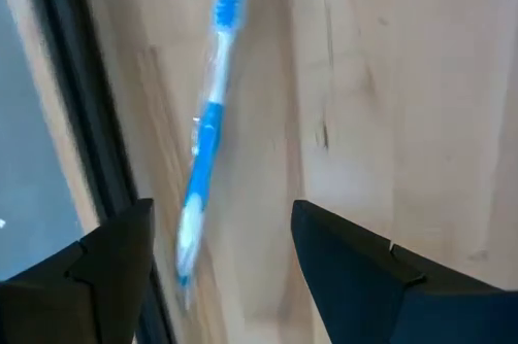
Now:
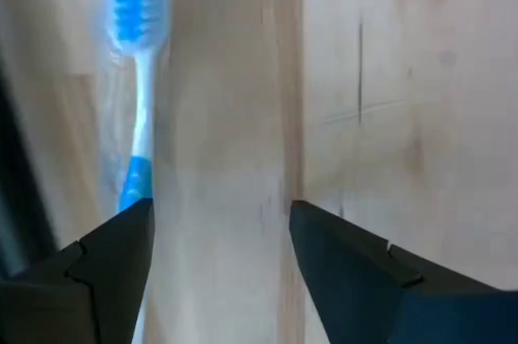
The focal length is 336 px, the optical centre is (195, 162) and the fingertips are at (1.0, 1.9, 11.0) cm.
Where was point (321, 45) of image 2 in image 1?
[304, 18]
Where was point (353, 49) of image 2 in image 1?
[323, 19]
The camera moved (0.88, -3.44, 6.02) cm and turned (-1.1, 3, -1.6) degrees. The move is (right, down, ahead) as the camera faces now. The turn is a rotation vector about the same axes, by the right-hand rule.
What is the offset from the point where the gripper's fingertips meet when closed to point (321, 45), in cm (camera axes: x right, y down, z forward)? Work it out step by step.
In image 1: (304, 18)
Lens distortion: small
Corrected for the turn = (304, 18) rotated by (1.1, -3, 1.6) degrees = (290, 15)
Shift in x = 290 − 321 = -31 px
Pixels from centre = 290 − 195 = 95 px
Depth = (focal length × move right − pixels from centre × move ahead) / shift = (336 × 0.88 − 95 × 6.02) / (-31) = (295.68 − 571.9) / (-31) = -276.22 / (-31) = 8.9 cm
Right of the camera = (x − centre x) × depth / focal length = (321 − 195) × 8.9 / 336 = 3.3 cm
Down from the camera = (y − centre y) × depth / focal length = (45 − 162) × 8.9 / 336 = -3.1 cm
Offset = (right, down, depth) − fingertips = (3.3, -3.1, 8.9) − (1.0, 1.9, 11.0) = (2.3, -5.0, -2.1) cm
Would the fingertips close on that exact spot? no
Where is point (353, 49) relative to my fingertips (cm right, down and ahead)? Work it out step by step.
In image 1: (323, 19)
Lens distortion: small
Corrected for the turn = (323, 19) rotated by (1.1, -3, 1.6) degrees = (308, 17)
Shift in x = 308 − 353 = -45 px
Pixels from centre = 308 − 195 = 113 px
Depth = (focal length × move right − pixels from centre × move ahead) / shift = (336 × 0.88 − 113 × 6.02) / (-45) = (295.68 − 680.26) / (-45) = -384.58 / (-45) = 8.5 cm
Right of the camera = (x − centre x) × depth / focal length = (353 − 195) × 8.5 / 336 = 4.0 cm
Down from the camera = (y − centre y) × depth / focal length = (49 − 162) × 8.5 / 336 = -2.9 cm
Offset = (right, down, depth) − fingertips = (4.0, -2.9, 8.5) − (1.0, 1.9, 11.0) = (3.0, -4.8, -2.5) cm
Would the fingertips close on that exact spot? no
